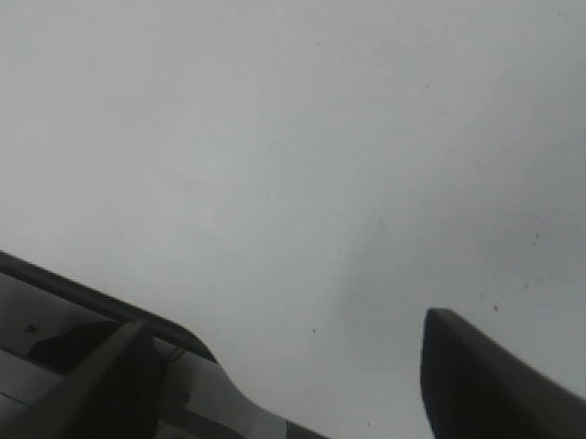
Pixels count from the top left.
(1) Along the viewing direction, how far away is the spot at pixel <289, 325>?
a: 295 mm
b: 425 mm
c: 204 mm
Solution: a: 295 mm
(2) How far from the camera would you say the spot at pixel <341, 275> is?
a: 132 mm
b: 291 mm
Solution: b: 291 mm
(3) How much distance separates the camera from the spot at pixel <177, 167>?
a: 194 mm
b: 297 mm
c: 455 mm
d: 696 mm
Solution: b: 297 mm
(4) The spot at pixel <511, 159> closer than 650 mm to the lens?
a: Yes
b: No
Solution: a: Yes
(5) Depth estimate for the spot at pixel <96, 313>, please.
a: 309 mm
b: 565 mm
Solution: a: 309 mm
(6) How far from the camera would you say the spot at pixel <182, 218> is?
a: 298 mm
b: 579 mm
Solution: a: 298 mm
(7) Give the depth of the spot at pixel <278, 86> relative to the camera.
a: 139 mm
b: 32 mm
c: 291 mm
d: 67 mm
Solution: c: 291 mm
